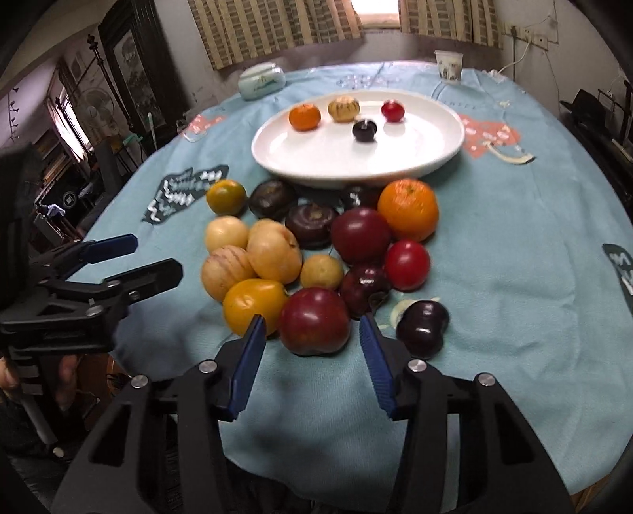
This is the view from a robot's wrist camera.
Say the depth of the dark red plum @ 314,321. No need to be exact. Write numbers in words. -> twelve centimetres
Say the depth of point 362,298. No need to be exact. Write numbers in words. -> fourteen centimetres
Say the depth of the table @ 514,245. No need to be exact. Write numbers in words. -> fourteen centimetres
Say the depth of point 131,316. No need to be exact. Write numbers in words. -> eighteen centimetres
Say the depth of point 338,59. No need to be exact. Write numbers in words. -> ninety-three centimetres
